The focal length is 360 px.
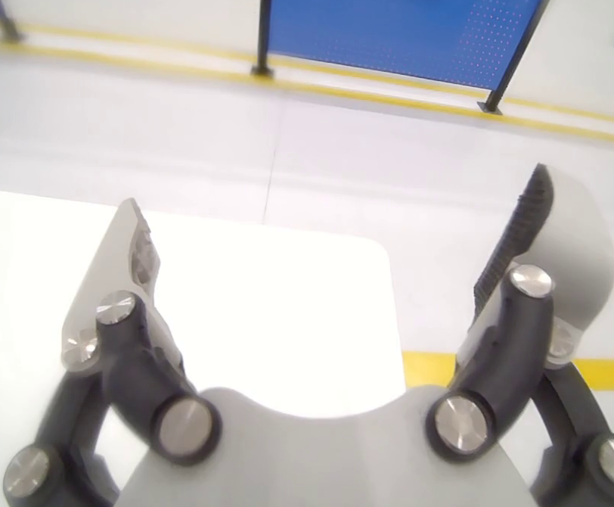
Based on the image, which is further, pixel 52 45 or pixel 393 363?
pixel 52 45

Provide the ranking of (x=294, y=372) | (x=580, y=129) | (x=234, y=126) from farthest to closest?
(x=580, y=129)
(x=234, y=126)
(x=294, y=372)

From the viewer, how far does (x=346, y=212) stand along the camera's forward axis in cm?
143.2

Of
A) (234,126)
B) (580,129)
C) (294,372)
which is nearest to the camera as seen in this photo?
(294,372)

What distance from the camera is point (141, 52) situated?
194.6 cm

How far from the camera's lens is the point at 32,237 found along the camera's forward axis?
43.9cm

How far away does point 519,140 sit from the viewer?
6.179 ft

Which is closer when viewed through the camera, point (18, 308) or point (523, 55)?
point (18, 308)

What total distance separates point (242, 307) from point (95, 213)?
229 millimetres

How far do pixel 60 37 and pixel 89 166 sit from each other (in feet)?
3.847

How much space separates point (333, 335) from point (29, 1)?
2.591 m

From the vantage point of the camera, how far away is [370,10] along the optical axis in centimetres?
172.5

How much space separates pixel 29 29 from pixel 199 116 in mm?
1318

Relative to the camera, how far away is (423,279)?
1284 millimetres

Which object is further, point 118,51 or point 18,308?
point 118,51

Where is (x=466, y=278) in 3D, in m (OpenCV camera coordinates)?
(0.574, 0.095, 1.306)

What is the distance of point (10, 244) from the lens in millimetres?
432

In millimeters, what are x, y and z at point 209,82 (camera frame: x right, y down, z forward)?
(-534, -909, 1863)

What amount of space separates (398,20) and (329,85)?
52.7 cm

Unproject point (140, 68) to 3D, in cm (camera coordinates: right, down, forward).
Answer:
(-91.2, -98.7, 187.2)

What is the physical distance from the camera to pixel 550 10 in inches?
64.84

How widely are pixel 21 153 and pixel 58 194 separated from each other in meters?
0.319

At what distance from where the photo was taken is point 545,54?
6.029ft
